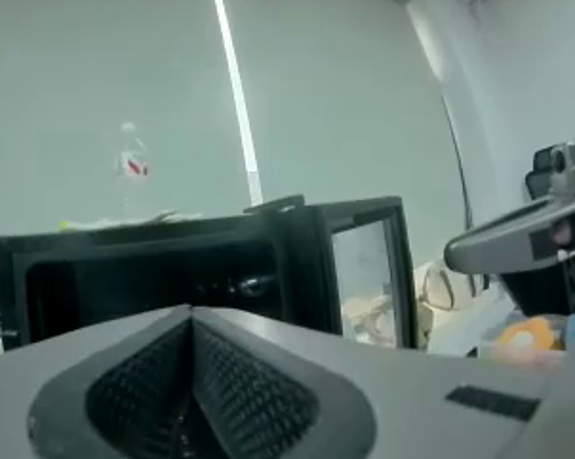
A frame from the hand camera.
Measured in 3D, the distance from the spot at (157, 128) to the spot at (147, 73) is 265 millimeters.
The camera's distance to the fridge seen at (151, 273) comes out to 355 millimeters.
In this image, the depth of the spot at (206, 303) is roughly 417 millimeters.
